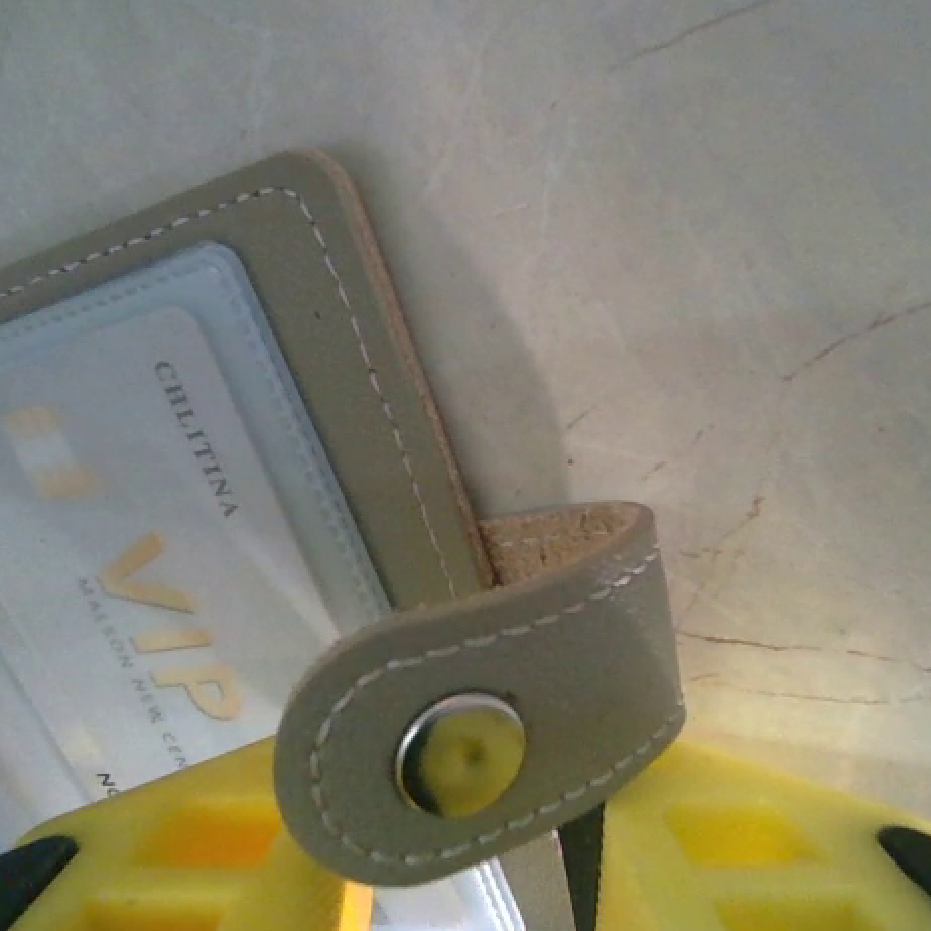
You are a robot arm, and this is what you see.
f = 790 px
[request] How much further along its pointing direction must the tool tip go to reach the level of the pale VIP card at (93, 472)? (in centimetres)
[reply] 1.1 cm.
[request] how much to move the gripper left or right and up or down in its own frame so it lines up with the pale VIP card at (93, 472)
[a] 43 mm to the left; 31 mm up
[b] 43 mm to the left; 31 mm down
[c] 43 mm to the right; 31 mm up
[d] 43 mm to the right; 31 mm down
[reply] a
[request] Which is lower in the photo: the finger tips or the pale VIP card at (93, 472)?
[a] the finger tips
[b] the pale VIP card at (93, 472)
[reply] a
